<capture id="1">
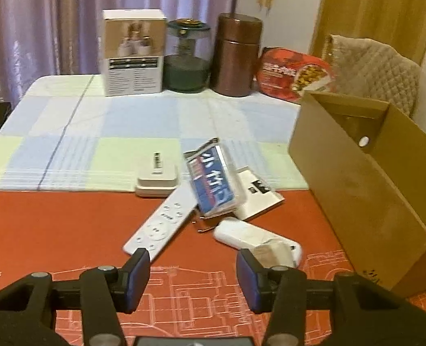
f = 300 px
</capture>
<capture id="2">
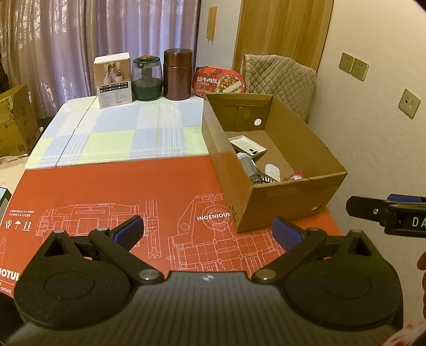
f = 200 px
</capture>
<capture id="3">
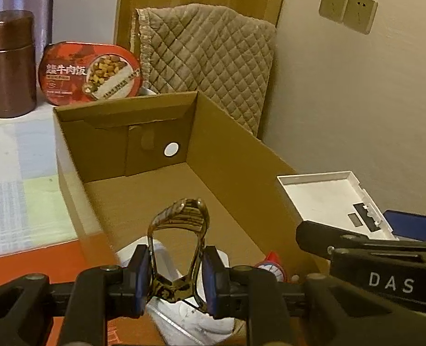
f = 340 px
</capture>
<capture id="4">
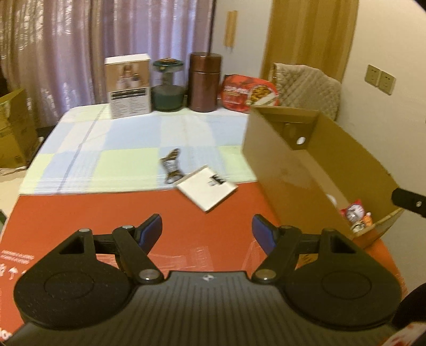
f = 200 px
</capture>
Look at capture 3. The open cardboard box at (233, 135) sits 45.1 centimetres from the camera.
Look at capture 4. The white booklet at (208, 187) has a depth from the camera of 39.0 centimetres.
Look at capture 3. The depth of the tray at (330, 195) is 25.7 centimetres.
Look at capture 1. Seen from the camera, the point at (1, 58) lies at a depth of 129.0 centimetres.
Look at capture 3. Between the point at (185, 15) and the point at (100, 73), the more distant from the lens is the point at (185, 15).
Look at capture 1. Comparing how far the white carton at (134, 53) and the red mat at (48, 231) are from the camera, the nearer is the red mat.
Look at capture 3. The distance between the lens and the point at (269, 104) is 108.4 centimetres.
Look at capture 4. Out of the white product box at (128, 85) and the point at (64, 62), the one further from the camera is the point at (64, 62).
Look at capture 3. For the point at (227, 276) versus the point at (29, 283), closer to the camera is the point at (29, 283).
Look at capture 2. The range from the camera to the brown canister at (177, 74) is 67.8 centimetres.
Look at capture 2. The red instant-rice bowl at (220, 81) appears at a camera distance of 72.6 centimetres.
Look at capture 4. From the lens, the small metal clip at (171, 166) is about 40.9 centimetres away.
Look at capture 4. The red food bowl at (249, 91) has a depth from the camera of 64.5 centimetres.
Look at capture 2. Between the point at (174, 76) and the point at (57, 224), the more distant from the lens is the point at (174, 76).
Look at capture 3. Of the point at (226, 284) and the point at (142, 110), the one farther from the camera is the point at (142, 110).
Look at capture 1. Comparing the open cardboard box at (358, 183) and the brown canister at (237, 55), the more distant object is the brown canister.
